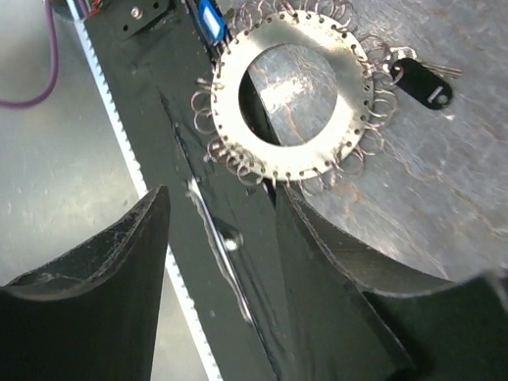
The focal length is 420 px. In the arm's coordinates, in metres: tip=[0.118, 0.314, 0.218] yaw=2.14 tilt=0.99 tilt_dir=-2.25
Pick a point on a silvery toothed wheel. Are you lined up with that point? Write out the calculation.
Silvery toothed wheel: pixel (314, 27)
Spot straight below the gripper: (339, 173)
Gap right in the picture ≈ -0.016 m
Gap up in the picture ≈ 0.120 m
Picture right, in the arm's axes = (cos(yaw), sin(yaw)) = (cos(2.14), sin(2.14)) = (-0.539, 0.842)
Picture up, in the arm's axes = (-sin(yaw), cos(yaw)) = (-0.842, -0.539)
Move = gap right * picture right + gap up * picture up = -0.016 * (-0.539, 0.842) + 0.120 * (-0.842, -0.539) = (-0.092, -0.078) m
Goal = tip + move = (0.118, 0.314) + (-0.092, -0.078) = (0.026, 0.236) m
Distance to move = sqrt((-0.092)^2 + (-0.078)^2) = 0.121 m
Lined up (within 0.02 m)? 0.121 >= 0.02, so no
